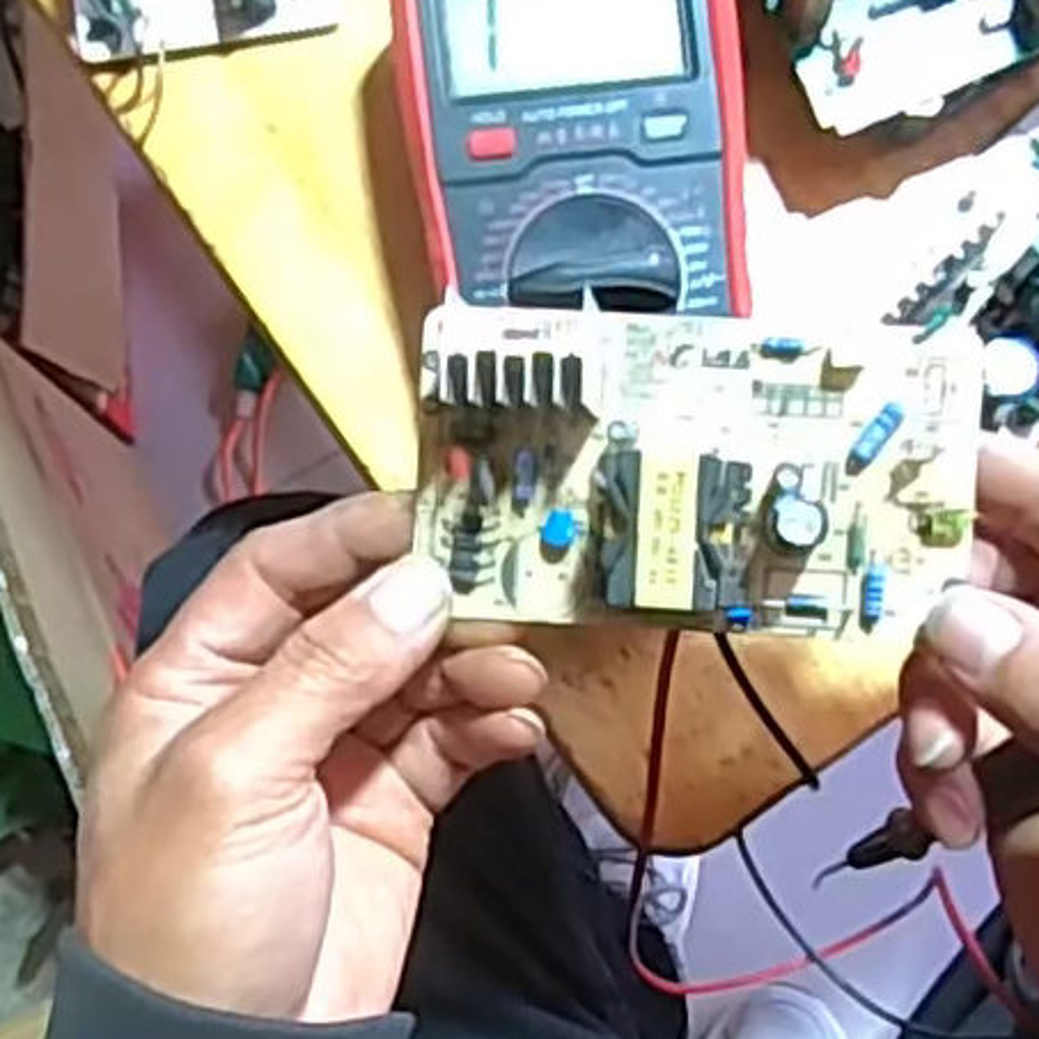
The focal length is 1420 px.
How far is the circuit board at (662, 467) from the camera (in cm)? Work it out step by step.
Endpoints: (421, 460), (975, 488)
Real span ≈ 12.1 cm
Apparent span = √((975 - 421)² + (488 - 460)²) = 555 px
Distance from the camera = focal length × real span / apparent span = 1420 × 12.1 / 555 = 31.0 cm
